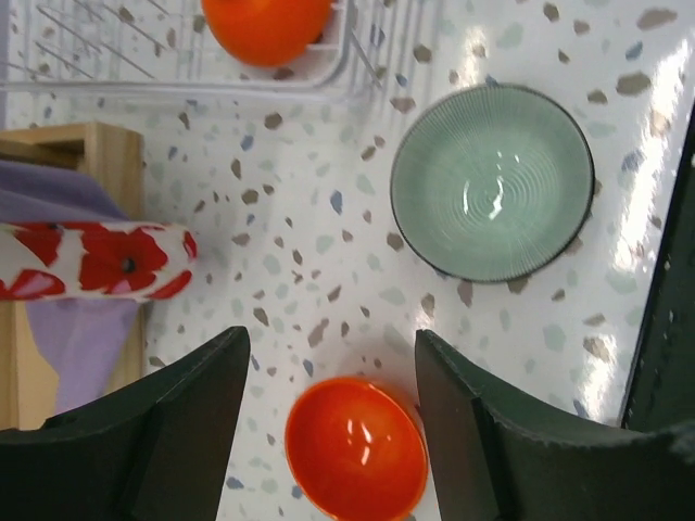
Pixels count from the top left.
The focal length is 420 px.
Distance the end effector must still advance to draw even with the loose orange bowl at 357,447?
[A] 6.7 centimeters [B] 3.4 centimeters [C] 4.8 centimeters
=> B
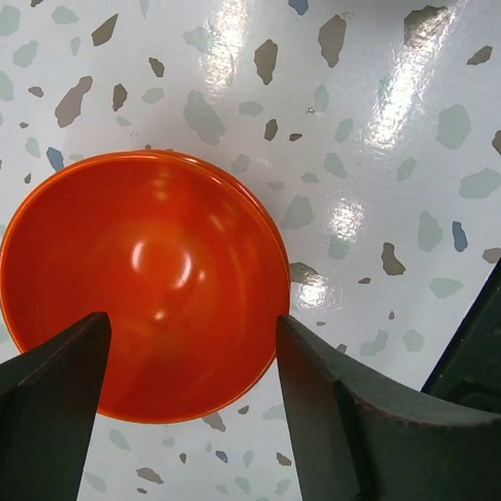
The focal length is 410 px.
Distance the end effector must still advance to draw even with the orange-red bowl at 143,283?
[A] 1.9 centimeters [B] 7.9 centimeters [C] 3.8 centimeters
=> C
